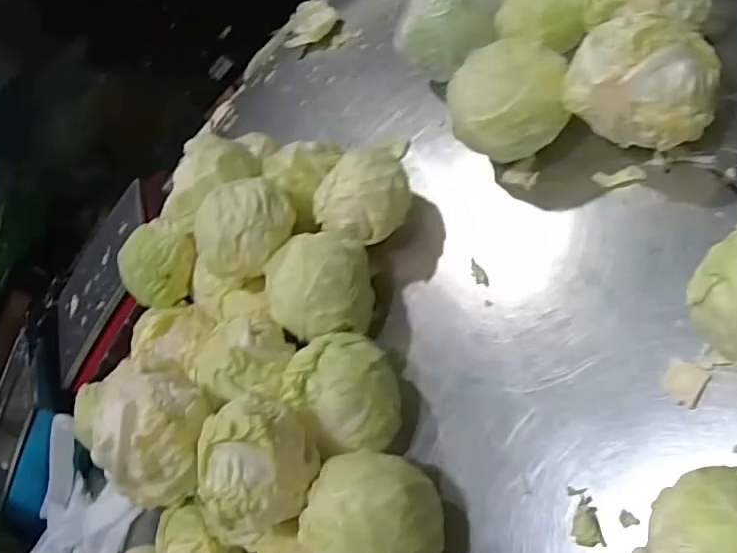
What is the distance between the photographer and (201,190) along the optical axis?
774mm

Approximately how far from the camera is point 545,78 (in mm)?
591

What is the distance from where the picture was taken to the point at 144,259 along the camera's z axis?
0.806m

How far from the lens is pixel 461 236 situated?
68.1cm

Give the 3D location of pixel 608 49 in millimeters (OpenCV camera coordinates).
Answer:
(198, -215, 513)

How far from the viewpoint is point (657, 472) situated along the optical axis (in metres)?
0.437

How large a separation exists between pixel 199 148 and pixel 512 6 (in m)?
0.425

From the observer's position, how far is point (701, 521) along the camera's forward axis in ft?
0.903

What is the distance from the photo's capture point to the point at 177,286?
0.822 meters

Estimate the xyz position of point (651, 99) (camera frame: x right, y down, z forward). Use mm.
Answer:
(239, -168, 500)

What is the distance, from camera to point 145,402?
0.567 m

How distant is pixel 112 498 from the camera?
1.046 metres

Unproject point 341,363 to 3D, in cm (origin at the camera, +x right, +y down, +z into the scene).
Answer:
(-2.6, 7.9, 58.0)
